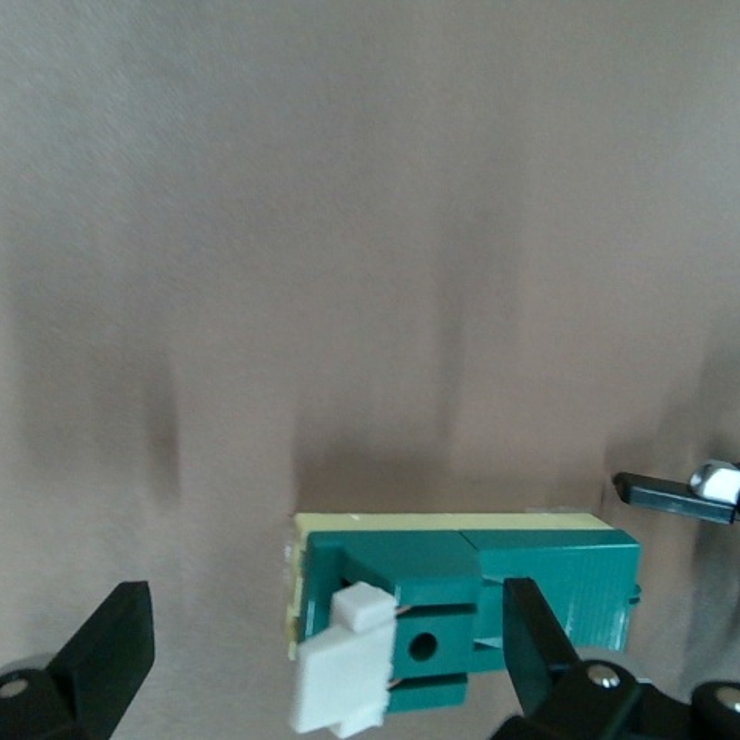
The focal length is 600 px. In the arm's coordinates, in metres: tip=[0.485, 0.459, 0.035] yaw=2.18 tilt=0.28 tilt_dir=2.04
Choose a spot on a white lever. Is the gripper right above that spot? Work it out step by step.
White lever: at (341, 694)
Where the gripper would land: (328, 589)
Error right in the picture ≈ -0.001 m
Error up in the picture ≈ -0.020 m
Picture right, in the arm's axes = (cos(yaw), sin(yaw)) = (cos(2.18), sin(2.18)) = (-0.572, 0.820)
Picture up, in the arm's axes = (-sin(yaw), cos(yaw)) = (-0.820, -0.572)
Move = error right · picture right + error up · picture up = -0.001 · (-0.572, 0.820) + (-0.020) · (-0.820, -0.572) = (0.017, 0.011) m
New position = tip + move = (0.485, 0.459) + (0.017, 0.011) = (0.502, 0.470) m
Distance to move = √(0.017² + 0.011²) = 0.02025 m
Lined up (within 0.02 m)? 0.02025 ≥ 0.02, so no
